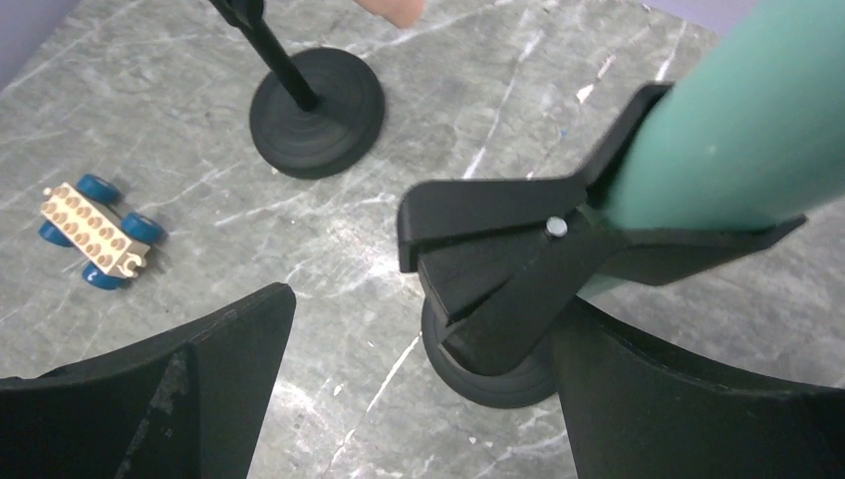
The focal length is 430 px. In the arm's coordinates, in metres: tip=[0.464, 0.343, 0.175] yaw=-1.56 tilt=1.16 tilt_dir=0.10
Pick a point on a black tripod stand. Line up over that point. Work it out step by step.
Black tripod stand: pixel (318, 102)
Where the gripper would land: (469, 328)
Gap right in the picture ≈ -0.114 m
Gap up in the picture ≈ 0.176 m
Picture right, in the arm's axes = (cos(yaw), sin(yaw)) = (cos(-1.56), sin(-1.56)) = (0.011, -1.000)
Picture up, in the arm's axes = (-sin(yaw), cos(yaw)) = (1.000, 0.011)
Move = gap right × picture right + gap up × picture up = -0.114 × (0.011, -1.000) + 0.176 × (1.000, 0.011) = (0.175, 0.116) m
New position = tip + move = (0.464, 0.343) + (0.175, 0.116) = (0.639, 0.459) m
Distance to move = √(0.175² + 0.116²) = 0.210 m
Already lined up (within 0.02 m)? 0.210 ≥ 0.02, so no
